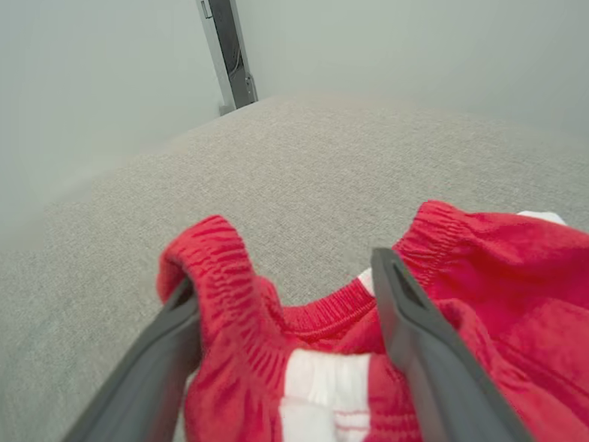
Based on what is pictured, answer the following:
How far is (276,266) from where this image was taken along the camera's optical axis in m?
0.25

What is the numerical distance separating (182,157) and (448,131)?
0.28 metres

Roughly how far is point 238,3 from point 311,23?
0.27 meters

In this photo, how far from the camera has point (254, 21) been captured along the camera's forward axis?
0.99 m

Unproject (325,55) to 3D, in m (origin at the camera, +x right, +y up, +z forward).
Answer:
(0.071, 0.388, 0.880)

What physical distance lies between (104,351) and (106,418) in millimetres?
194

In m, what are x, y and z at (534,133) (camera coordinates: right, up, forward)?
(0.226, 0.082, 0.354)

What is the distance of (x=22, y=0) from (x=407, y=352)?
82.5 cm

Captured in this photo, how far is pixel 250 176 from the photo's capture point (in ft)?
1.14

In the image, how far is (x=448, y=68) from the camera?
0.69m

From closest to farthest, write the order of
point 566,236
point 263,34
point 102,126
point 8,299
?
point 566,236, point 8,299, point 102,126, point 263,34

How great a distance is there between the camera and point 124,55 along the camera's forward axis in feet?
2.45

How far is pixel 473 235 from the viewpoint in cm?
14.3

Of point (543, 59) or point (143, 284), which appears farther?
point (543, 59)

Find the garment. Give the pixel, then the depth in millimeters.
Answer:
[516, 299], 139 millimeters

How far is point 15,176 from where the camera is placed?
70.0 centimetres

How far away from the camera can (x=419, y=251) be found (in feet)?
0.49

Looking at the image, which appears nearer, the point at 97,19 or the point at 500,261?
the point at 500,261
